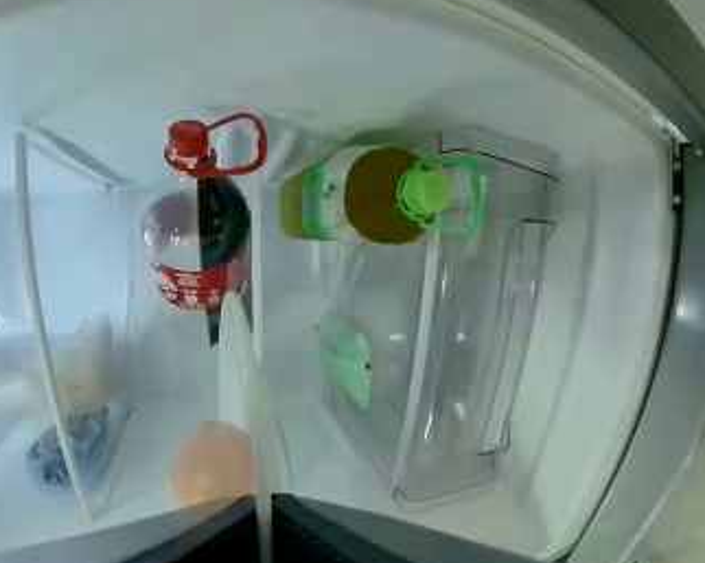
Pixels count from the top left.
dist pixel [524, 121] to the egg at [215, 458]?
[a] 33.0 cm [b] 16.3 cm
[a]
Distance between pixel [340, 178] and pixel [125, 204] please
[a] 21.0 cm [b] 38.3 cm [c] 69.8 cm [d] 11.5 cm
[b]
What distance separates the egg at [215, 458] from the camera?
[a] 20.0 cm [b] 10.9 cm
[b]
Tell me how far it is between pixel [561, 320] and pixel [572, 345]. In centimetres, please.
2.9 cm.
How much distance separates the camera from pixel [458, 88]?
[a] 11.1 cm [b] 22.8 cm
[b]
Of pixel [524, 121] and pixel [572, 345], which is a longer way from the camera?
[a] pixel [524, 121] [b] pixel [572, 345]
[b]
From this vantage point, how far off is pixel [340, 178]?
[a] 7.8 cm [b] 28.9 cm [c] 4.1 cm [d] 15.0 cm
[b]
